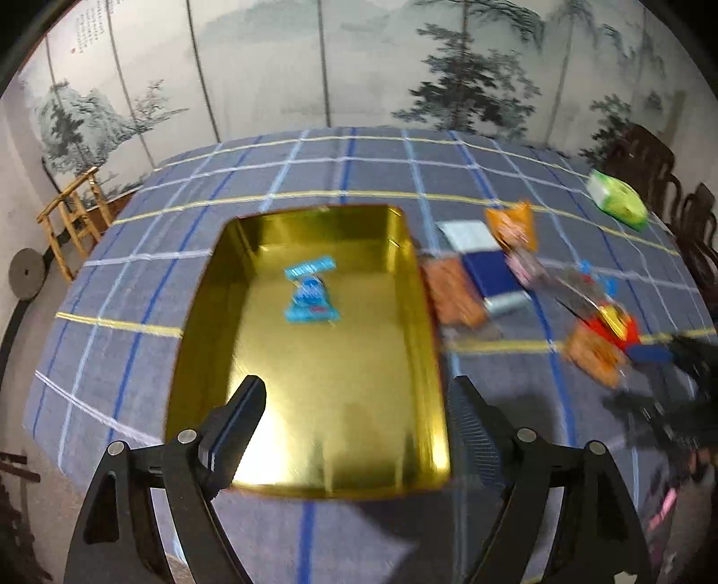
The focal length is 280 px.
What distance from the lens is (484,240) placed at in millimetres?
268

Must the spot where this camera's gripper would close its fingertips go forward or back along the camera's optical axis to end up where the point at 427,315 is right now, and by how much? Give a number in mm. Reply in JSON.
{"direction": "forward", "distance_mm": 48}

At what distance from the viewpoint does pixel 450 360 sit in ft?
0.694

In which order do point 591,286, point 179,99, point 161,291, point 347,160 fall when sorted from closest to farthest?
point 591,286
point 161,291
point 347,160
point 179,99

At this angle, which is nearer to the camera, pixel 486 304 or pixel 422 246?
pixel 486 304

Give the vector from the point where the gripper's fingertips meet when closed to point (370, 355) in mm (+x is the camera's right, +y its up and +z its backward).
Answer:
(11, -5, -86)

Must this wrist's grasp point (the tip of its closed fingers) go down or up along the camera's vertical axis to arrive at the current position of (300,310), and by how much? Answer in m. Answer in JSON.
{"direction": "up", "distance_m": 0.031}

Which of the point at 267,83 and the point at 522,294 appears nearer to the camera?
the point at 522,294

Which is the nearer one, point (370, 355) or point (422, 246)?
point (370, 355)

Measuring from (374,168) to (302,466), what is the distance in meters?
0.395

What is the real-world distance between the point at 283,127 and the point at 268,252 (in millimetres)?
951

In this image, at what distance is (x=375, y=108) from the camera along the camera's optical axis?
2.818ft

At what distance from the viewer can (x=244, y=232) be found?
26.0 centimetres

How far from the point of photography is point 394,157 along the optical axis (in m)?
0.410

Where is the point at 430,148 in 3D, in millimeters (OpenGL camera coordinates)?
(133, 288, -436)

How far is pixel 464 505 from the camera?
145 millimetres

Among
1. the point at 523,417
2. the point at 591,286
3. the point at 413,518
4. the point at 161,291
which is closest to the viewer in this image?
the point at 413,518

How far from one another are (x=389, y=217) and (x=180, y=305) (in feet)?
0.769

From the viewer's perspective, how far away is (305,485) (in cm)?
16.0

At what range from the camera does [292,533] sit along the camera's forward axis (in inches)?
5.45

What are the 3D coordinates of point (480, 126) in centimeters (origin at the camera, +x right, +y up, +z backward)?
(49.9, 72.2, -86.3)

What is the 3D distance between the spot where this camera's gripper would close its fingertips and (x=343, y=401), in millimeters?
75

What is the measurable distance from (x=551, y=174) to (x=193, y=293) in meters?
0.645

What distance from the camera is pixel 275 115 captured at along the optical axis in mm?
881

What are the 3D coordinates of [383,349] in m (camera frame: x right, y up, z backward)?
(0.021, -0.035, -0.219)

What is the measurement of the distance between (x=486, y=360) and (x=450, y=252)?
124mm

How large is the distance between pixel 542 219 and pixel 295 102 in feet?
3.216
